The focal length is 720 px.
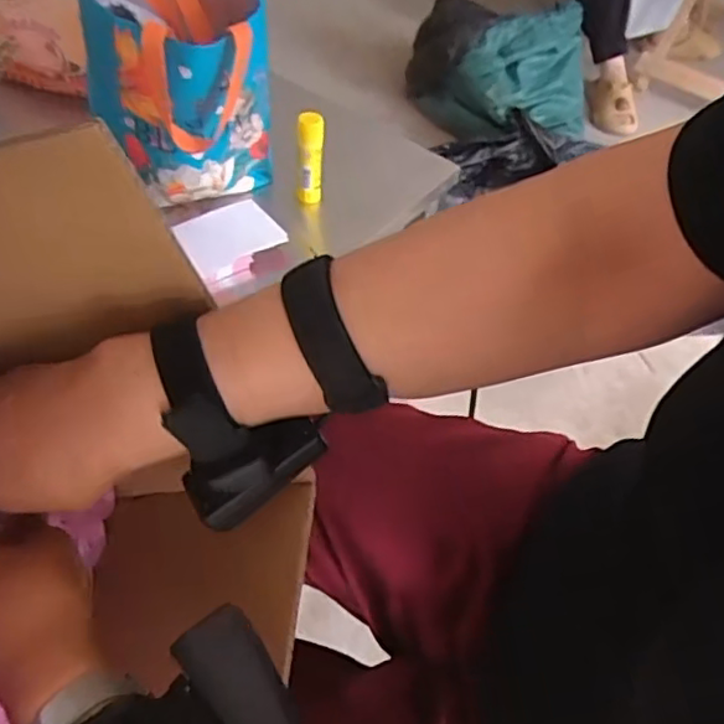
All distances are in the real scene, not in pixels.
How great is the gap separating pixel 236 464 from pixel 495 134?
1620 mm

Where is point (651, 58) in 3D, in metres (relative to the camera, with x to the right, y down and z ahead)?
(0.917, -0.959, 2.298)

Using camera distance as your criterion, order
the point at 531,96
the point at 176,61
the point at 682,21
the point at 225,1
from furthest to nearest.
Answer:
the point at 682,21 → the point at 531,96 → the point at 225,1 → the point at 176,61

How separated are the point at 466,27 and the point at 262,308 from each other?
1819mm

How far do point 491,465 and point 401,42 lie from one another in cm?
234.6

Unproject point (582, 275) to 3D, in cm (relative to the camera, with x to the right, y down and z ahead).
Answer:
(9.1, -3.5, 29.8)

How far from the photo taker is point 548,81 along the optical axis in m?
1.89

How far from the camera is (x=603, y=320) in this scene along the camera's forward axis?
0.31 m

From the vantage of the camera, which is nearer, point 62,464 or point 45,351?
point 62,464

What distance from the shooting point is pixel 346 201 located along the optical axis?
976mm

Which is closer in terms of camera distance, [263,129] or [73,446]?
[73,446]

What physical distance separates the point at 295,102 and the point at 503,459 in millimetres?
897

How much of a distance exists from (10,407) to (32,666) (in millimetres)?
113

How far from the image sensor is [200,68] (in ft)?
2.47

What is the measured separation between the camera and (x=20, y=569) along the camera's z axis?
0.33 m

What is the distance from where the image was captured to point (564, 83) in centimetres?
190.5

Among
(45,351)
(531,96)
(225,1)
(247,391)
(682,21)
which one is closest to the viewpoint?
(247,391)

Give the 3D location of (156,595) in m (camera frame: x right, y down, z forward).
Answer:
(-0.125, 0.143, 0.441)

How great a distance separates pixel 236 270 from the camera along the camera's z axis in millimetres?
865

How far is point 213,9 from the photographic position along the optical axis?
91.5cm

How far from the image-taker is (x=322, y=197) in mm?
958

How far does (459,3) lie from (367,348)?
1.92 meters

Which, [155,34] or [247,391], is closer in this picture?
[247,391]
